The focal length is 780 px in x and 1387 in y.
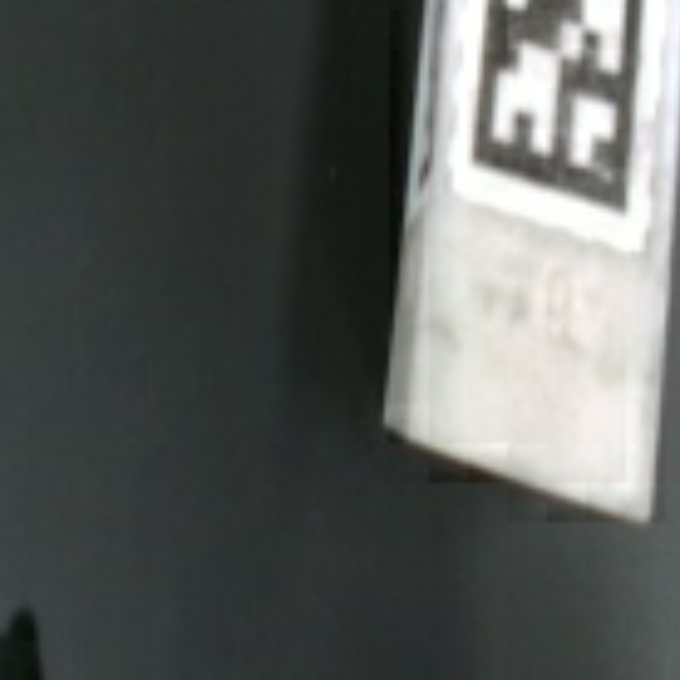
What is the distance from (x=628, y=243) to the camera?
0.099 m

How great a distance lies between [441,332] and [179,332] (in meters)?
0.048

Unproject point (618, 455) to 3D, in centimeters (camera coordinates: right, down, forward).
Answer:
(3.4, 0.8, 9.8)

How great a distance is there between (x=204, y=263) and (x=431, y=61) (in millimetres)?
41

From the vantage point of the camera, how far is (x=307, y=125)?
128 millimetres

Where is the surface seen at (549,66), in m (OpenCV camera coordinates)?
(0.027, -0.020, 0.100)

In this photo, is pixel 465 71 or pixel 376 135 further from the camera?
pixel 376 135

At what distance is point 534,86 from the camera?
10.0 cm

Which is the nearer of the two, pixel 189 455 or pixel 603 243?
pixel 603 243

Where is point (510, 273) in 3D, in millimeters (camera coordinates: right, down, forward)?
(21, -5, 99)

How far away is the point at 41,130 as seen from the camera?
0.414ft

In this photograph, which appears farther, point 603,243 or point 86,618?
point 86,618

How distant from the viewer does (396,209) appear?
5.06 inches

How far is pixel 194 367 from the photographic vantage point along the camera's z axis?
0.415 feet

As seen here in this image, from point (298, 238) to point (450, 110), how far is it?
1.42 inches

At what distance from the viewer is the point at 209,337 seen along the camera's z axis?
127mm

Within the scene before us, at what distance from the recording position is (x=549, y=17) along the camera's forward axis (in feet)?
0.328

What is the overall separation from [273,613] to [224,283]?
0.031 meters

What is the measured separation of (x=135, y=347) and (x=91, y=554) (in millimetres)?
20

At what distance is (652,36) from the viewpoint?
10.0 centimetres

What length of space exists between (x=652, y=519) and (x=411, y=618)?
0.040 metres
